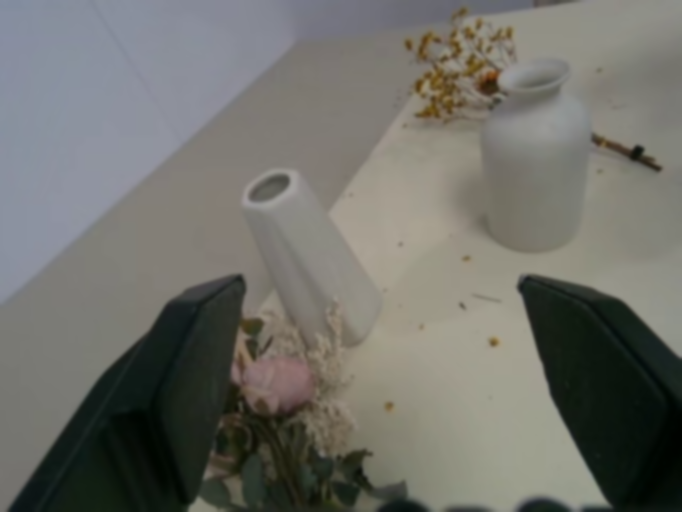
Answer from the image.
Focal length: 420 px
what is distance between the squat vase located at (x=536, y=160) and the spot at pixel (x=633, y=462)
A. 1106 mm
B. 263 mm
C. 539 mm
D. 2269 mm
B.
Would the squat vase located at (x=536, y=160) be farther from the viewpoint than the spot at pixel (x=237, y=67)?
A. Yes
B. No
B.
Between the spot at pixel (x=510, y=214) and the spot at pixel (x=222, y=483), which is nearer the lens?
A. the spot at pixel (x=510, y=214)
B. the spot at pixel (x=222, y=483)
B.
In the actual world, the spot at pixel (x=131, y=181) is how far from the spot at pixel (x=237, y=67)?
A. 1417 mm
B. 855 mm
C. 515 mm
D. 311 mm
D.
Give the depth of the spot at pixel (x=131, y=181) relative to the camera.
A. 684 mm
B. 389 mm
A.
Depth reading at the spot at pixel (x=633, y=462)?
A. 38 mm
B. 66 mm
B.
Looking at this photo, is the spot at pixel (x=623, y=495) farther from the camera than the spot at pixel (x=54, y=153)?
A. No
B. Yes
A.
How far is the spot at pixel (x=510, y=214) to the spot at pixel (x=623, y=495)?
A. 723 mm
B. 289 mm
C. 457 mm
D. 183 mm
B.
